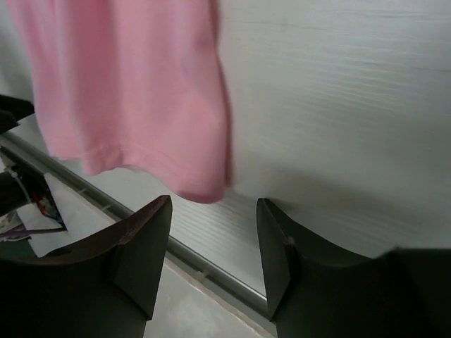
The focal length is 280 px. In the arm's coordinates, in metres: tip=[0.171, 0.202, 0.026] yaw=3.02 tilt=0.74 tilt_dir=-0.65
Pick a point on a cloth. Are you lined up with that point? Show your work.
Cloth: at (127, 88)
Where the gripper would land if it went straight down: (231, 190)
Gap right in the image ~ -0.082 m
Gap up in the image ~ 0.046 m
Image right, in the arm's axes = (cos(yaw), sin(yaw)) = (cos(3.02), sin(3.02)) = (-0.993, 0.121)
Image up, in the arm's axes = (-sin(yaw), cos(yaw)) = (-0.121, -0.993)
Move = gap right * image right + gap up * image up = -0.082 * (-0.993, 0.121) + 0.046 * (-0.121, -0.993) = (0.076, -0.056) m
Target = tip + move = (0.171, 0.202) + (0.076, -0.056) = (0.247, 0.146) m
Distance to move = sqrt(0.076**2 + (-0.056)**2) = 0.094 m
Lined up (within 0.02 m)? 0.094 >= 0.02, so no
